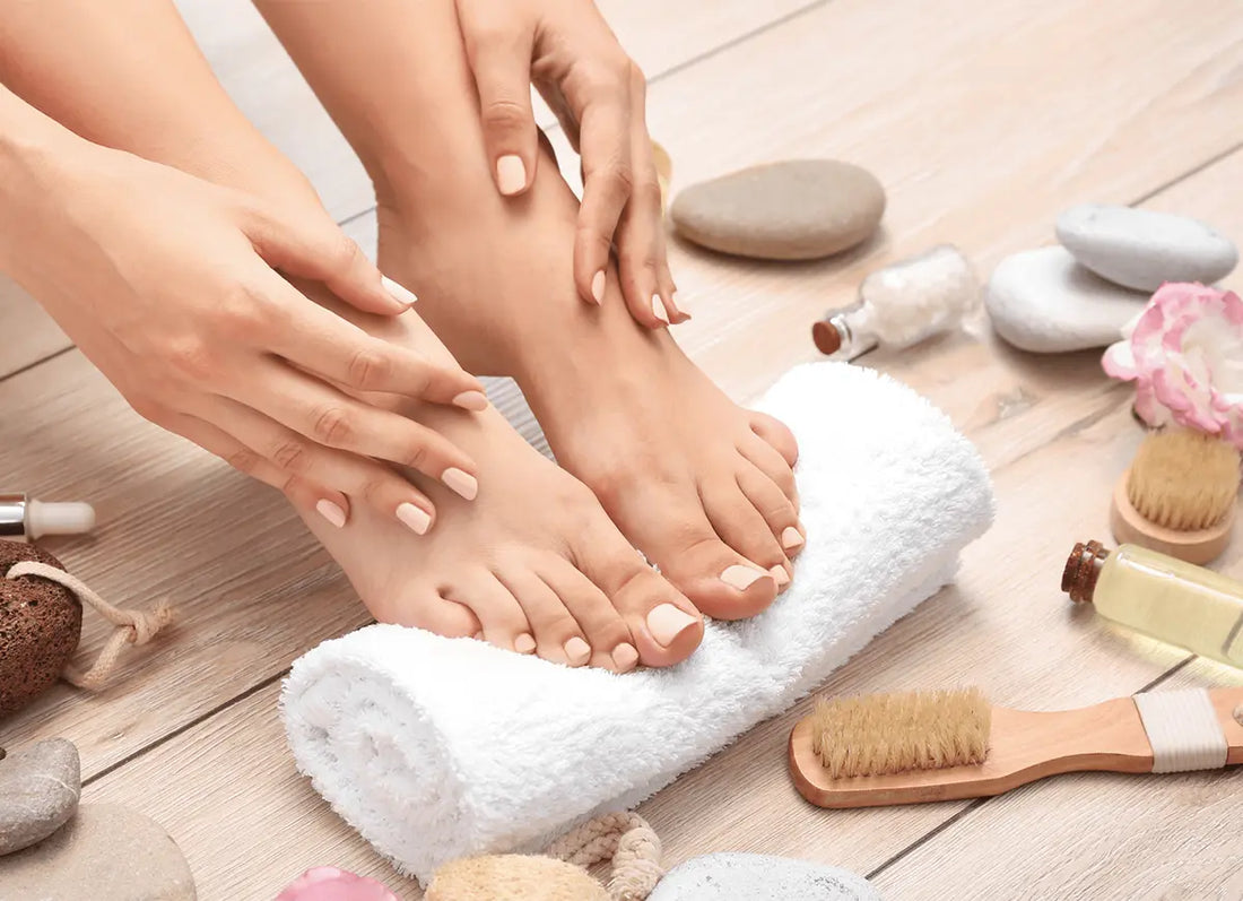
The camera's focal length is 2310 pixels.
Q1. Please report the distance between the lens and the brush bristles seen at (902, 733). Answer in mm. Reply in plain English.
A1. Somewhere near 732 millimetres.

Q2. Is the smooth river stone seen at (782, 209) nearer to the camera than the white terry towel seen at (645, 726), or the other way round? Reply in plain English.
A2. The white terry towel.

Q3. What's the distance from my viewpoint to the white stone seen at (1057, 303)? Answer in mm. Reply in plain English.
A3. That's 895 millimetres.

Q4. Tell me how far into the scene the bottle of bath salt seen at (903, 304) sits, measured from the camera. Answer in mm. Reply in plain English.
A4. Estimated at 899 millimetres.

Q5. So how far is the brush bristles seen at (902, 733) from the white stone seen at (1057, 303)? Answer in mm. Reply in plain English.
A5. Around 233 millimetres, point to point.

Q6. Please compute the straight-line distance between the surface at (816, 58) and the smooth river stone seen at (782, 209). Answer in mm. Reply in plain English.
A6. Straight line: 162 millimetres.

Q7. The surface at (816, 58) is how far from the camera? Answer in mm. Reply in plain English.
A7. Roughly 1090 millimetres from the viewpoint.

